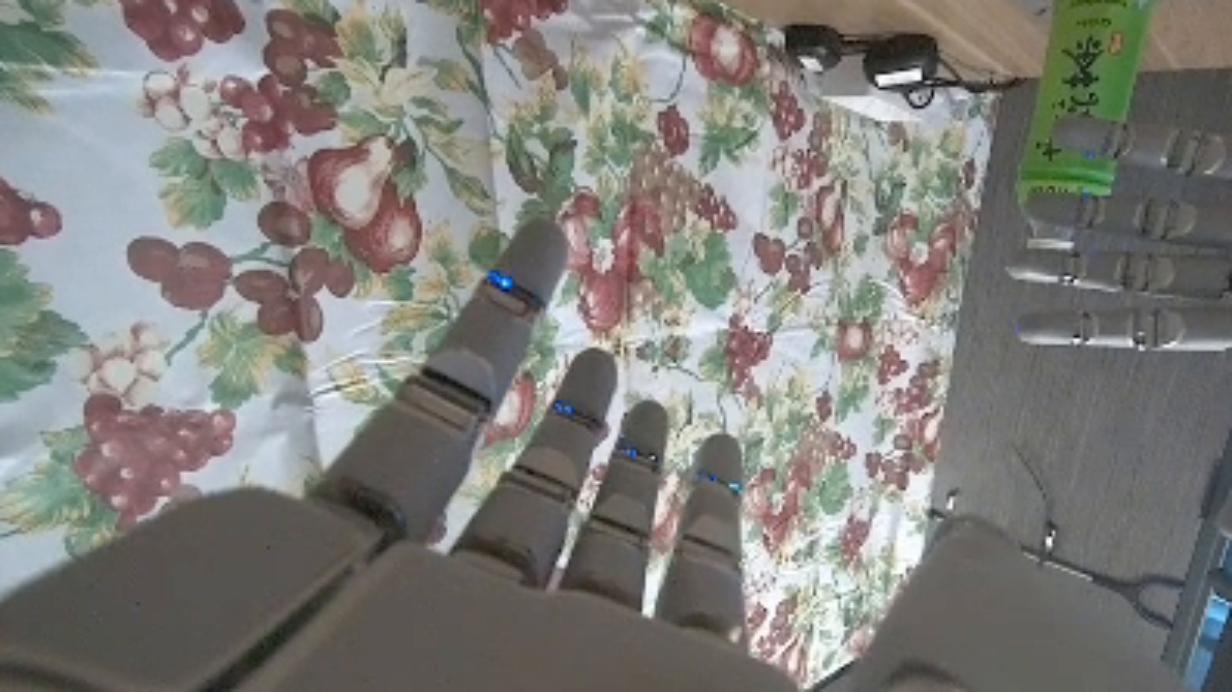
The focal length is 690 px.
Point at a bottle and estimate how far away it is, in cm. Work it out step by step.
Position in the image: (1081, 69)
Endpoints: (1047, 59), (1132, 76)
Size in pixels = √((1132 − 1047)² + (76 − 59)²) = 87 px
Physical size ≈ 5.7 cm
Depth = focal length × physical size ÷ size in pixels = 690 × 5.7 ÷ 87 = 45.2 cm
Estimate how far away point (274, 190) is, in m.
0.469
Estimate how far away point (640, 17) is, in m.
0.626
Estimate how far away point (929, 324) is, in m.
1.065
